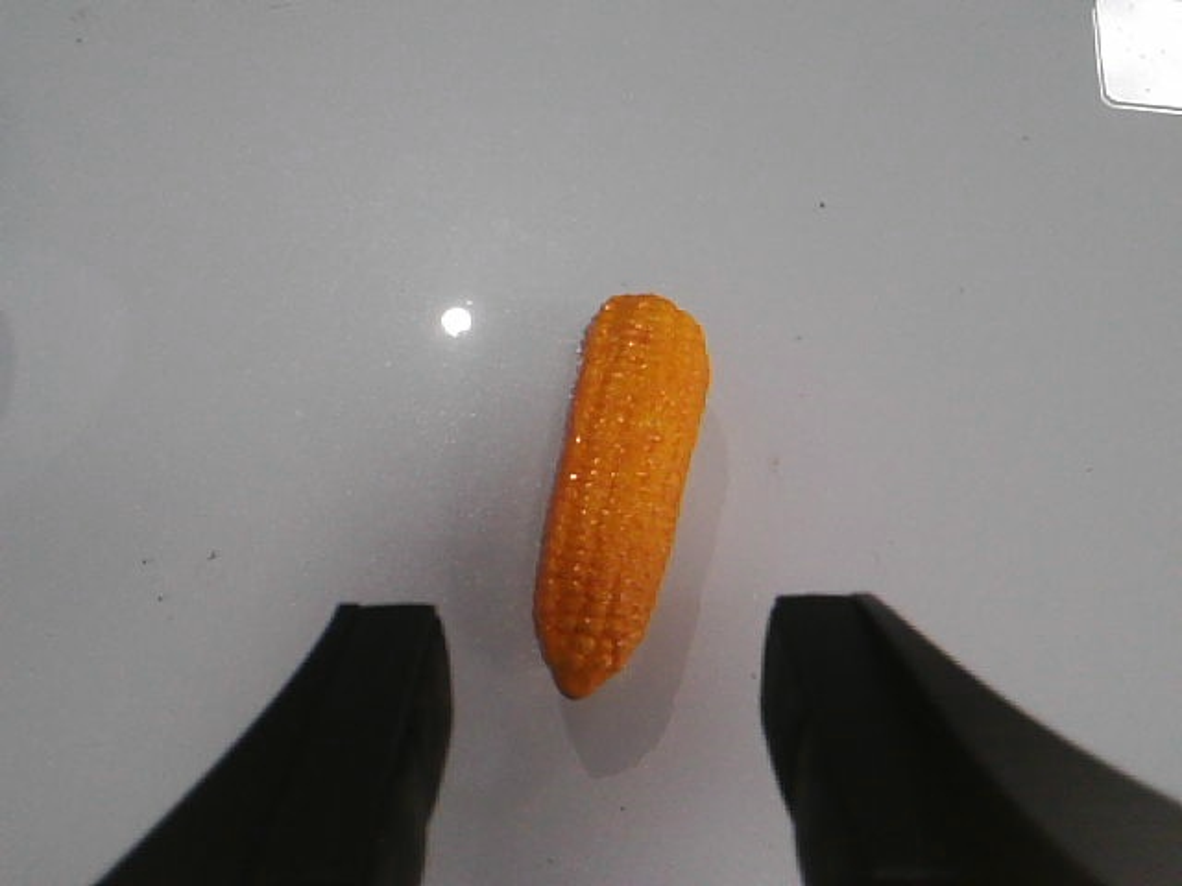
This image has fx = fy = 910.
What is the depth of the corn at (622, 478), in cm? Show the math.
Physical size ≈ 13.4 cm
Opposite edges: (576, 696), (661, 295)
Size in the image = √((661 - 576)² + (696 - 295)²) = 410 px
Distance from the camera = focal length · physical size / size in the image = 910 · 13.4 / 410 = 29.7 cm
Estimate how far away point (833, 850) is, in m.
0.086
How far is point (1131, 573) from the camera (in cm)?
30.7
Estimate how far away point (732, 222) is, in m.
0.373
